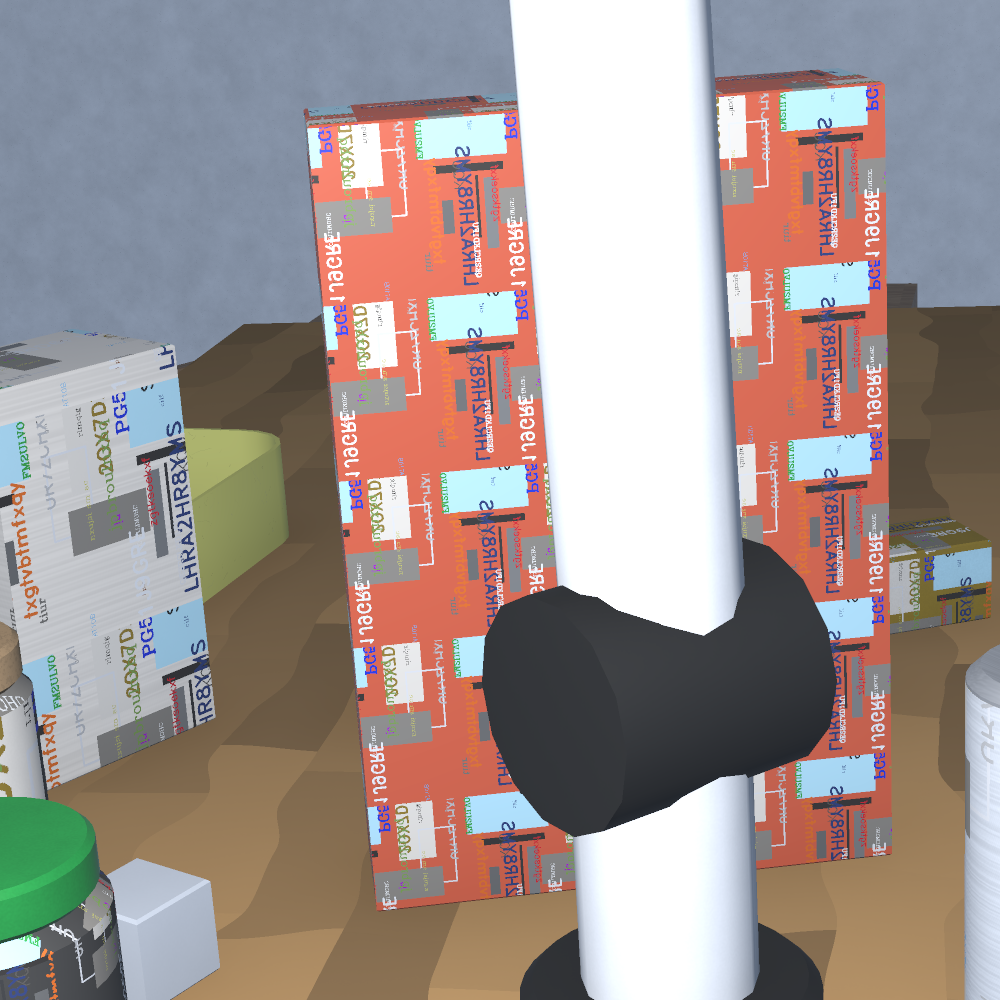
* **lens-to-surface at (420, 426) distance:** 69.5 cm
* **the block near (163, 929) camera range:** 68.6 cm
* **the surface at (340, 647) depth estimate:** 100.2 cm
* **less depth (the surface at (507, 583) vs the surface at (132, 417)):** The surface at (507, 583)
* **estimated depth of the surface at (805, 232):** 69.2 cm
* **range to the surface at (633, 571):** 56.0 cm
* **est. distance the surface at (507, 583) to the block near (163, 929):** 16.1 cm
